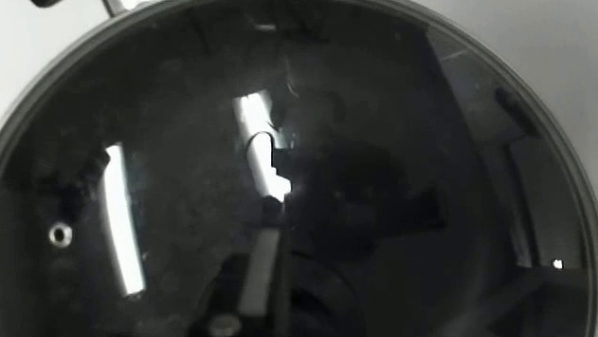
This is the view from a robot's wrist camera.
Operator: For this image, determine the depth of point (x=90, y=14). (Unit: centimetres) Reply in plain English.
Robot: 36.9cm.
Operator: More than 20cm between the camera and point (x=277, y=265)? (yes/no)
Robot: no
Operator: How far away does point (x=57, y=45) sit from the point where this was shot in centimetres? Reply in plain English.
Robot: Close to 37.4cm.
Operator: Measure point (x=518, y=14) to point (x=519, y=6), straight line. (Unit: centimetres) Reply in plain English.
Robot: About 0.4cm, straight-line.
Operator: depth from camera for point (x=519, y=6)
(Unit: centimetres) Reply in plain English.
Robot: Point (x=519, y=6) sits about 33.9cm away.
